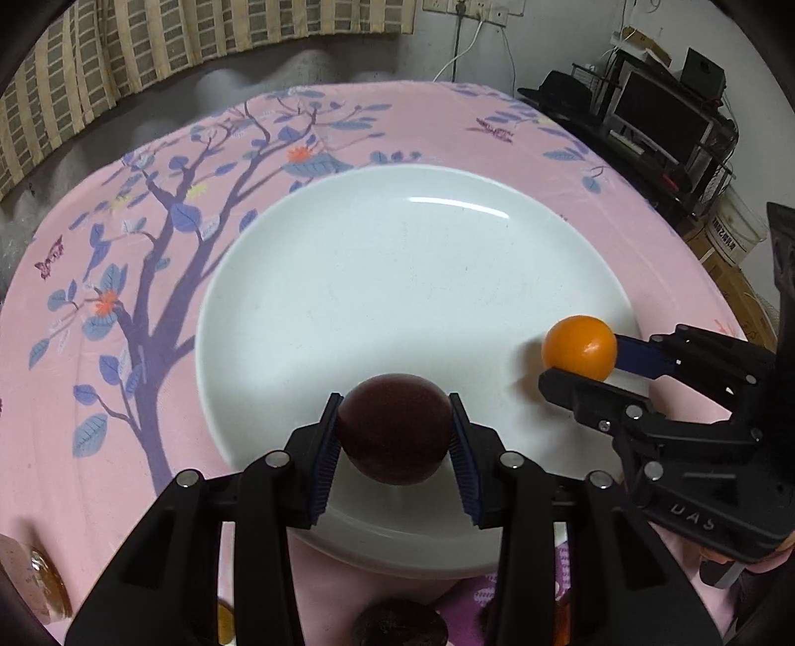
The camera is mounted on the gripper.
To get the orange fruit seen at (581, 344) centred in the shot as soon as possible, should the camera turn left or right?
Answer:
right
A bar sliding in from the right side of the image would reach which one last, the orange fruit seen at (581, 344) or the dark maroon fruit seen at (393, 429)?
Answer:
the dark maroon fruit
